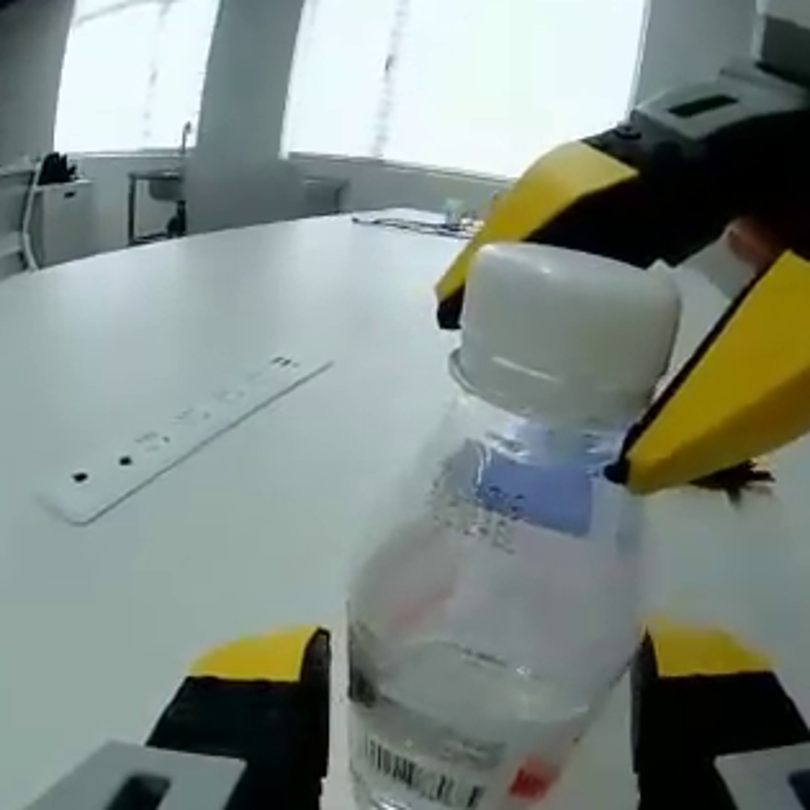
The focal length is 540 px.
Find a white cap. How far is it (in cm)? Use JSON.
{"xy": [564, 333], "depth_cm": 6.8}
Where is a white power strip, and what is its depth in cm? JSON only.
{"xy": [96, 482], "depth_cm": 25.8}
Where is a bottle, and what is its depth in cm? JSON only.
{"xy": [497, 610], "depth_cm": 7.6}
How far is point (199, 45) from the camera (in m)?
2.491
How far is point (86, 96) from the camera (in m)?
2.734
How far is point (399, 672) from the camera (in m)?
0.082
